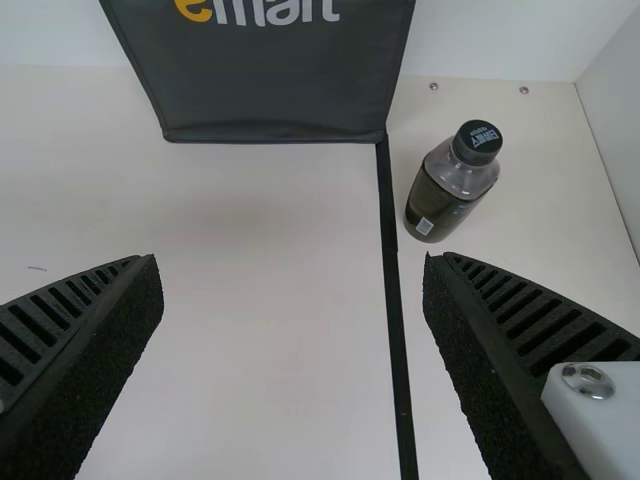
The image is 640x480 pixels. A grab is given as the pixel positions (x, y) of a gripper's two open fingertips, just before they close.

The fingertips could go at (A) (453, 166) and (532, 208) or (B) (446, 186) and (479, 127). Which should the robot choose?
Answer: B

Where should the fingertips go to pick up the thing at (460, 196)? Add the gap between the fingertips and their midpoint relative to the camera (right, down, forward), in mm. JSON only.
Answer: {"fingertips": [[424, 150], [503, 187]], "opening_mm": 79, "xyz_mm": [132, -66, 362]}

